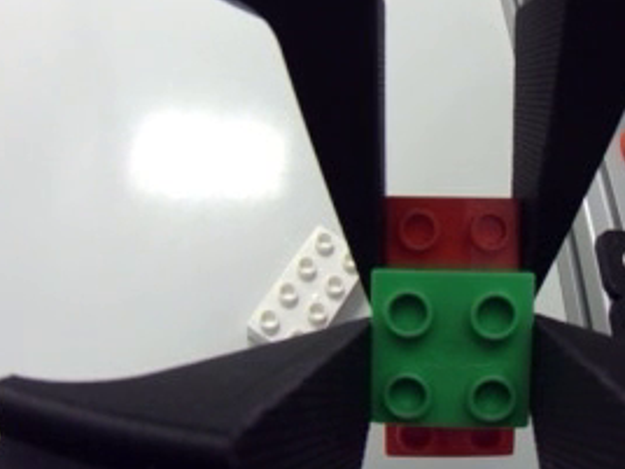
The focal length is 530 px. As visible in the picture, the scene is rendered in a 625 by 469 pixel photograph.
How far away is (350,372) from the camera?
0.297 ft

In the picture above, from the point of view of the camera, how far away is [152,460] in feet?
0.142

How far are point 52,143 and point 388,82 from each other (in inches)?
8.52

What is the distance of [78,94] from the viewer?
0.300 m

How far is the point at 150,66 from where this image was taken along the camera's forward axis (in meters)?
0.314

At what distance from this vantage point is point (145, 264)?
264mm

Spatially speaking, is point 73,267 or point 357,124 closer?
point 357,124

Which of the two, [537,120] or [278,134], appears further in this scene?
[278,134]

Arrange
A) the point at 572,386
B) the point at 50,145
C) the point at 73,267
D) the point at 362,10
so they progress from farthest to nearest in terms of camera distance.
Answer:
the point at 50,145 → the point at 73,267 → the point at 362,10 → the point at 572,386

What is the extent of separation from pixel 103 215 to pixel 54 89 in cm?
9.7

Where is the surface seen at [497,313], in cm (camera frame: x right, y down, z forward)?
(3.6, 1.6, 10.0)

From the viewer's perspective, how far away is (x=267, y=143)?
11.89 inches

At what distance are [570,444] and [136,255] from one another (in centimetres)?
23.7

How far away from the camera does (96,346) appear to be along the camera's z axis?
0.244 meters

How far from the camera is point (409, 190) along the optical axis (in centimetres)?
30.0

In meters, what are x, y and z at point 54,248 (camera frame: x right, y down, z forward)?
(-0.139, 0.010, 0.260)

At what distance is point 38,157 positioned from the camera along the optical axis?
0.279m

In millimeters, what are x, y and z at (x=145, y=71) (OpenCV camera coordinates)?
(-109, -98, 313)

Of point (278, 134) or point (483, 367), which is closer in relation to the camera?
point (483, 367)

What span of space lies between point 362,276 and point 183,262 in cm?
17.2

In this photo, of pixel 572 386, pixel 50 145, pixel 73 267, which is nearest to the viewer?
pixel 572 386

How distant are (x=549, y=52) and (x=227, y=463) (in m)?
0.091

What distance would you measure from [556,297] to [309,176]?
0.158 meters
